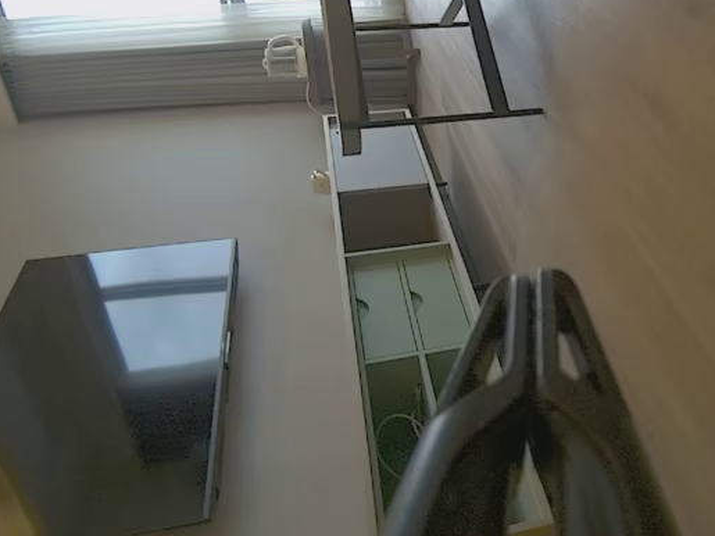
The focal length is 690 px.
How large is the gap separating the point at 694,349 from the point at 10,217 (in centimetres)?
291.3

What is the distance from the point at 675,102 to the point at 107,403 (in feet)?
5.831

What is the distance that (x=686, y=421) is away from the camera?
0.988 metres

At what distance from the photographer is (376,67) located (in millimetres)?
3448

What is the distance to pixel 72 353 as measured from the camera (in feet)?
7.587

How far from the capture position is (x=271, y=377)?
90.83 inches

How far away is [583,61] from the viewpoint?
47.46 inches

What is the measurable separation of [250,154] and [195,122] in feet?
1.586

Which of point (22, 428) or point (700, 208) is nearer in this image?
point (700, 208)

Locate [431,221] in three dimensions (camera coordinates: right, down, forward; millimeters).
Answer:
(252, -158, 2391)

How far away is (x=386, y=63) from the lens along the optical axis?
3454 mm

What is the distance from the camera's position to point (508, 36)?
167.8 cm

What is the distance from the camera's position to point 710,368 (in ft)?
2.917

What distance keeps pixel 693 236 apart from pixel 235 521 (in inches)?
57.44

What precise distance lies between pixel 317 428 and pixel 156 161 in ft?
5.852

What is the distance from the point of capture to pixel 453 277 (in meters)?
2.002

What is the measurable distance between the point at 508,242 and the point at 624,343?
78.1 centimetres

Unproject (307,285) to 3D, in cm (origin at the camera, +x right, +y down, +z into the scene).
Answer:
(-16.9, 5.9, 263.6)

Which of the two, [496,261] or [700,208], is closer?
[700,208]

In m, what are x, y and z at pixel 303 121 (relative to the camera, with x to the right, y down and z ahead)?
(-0.274, -0.755, 3.632)
